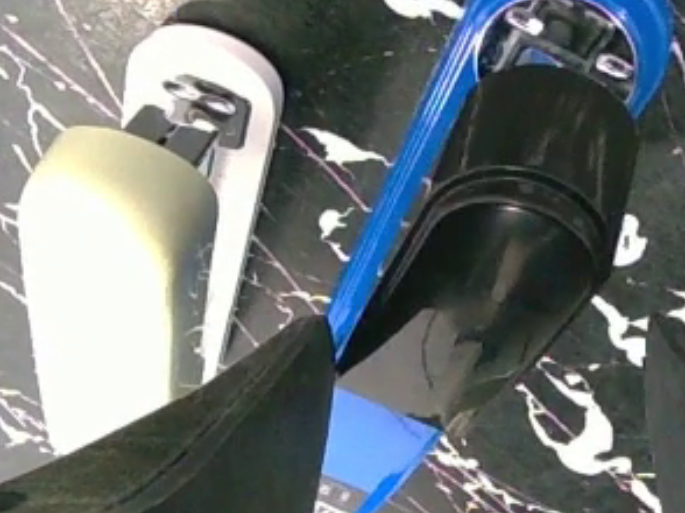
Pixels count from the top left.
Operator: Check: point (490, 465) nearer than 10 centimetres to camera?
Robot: No
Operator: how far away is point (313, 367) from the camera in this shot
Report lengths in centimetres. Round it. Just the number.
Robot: 14
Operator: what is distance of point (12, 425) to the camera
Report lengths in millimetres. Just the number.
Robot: 293
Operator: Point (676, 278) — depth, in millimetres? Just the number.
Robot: 189
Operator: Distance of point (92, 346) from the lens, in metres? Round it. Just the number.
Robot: 0.18
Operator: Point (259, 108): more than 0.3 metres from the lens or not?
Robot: No
